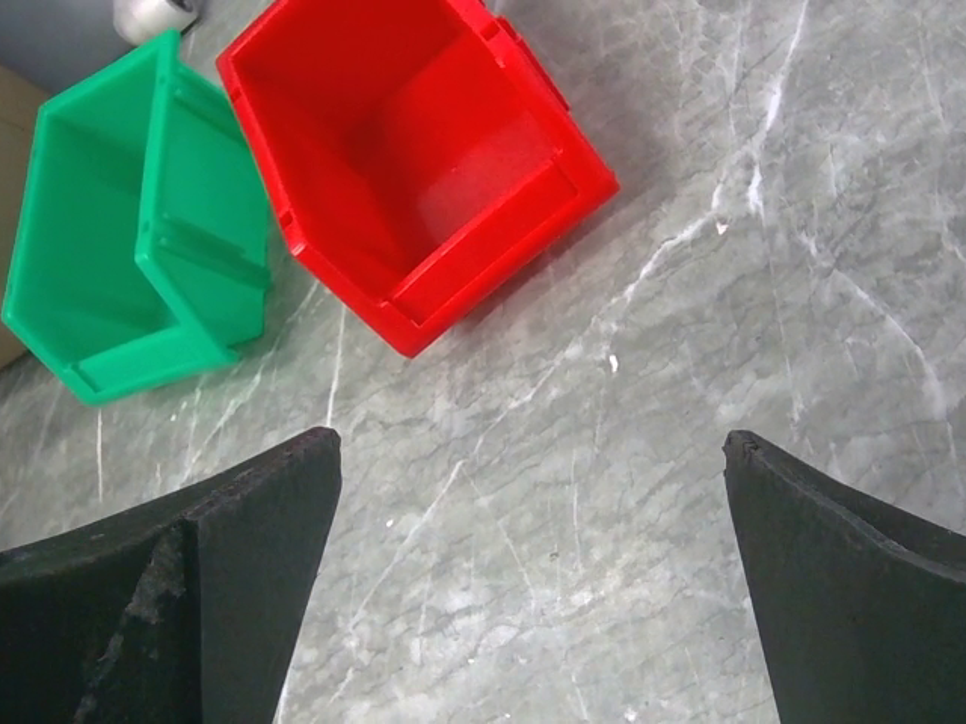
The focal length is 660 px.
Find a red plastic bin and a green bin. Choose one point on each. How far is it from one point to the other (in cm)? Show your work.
Red plastic bin: at (432, 166), depth ~ 35.0 cm
Green bin: at (180, 192), depth ~ 33.3 cm
Offset in the image plane ~ 12.8 cm
Depth offset = 35.0 - 33.3 = 1.7 cm
Total distance = sqrt(offset in the image plane**2 + depth offset**2) = sqrt(12.8**2 + 1.7**2) = 12.9 cm
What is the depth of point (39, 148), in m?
0.381
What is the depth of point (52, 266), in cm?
37.1
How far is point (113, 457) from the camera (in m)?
0.406
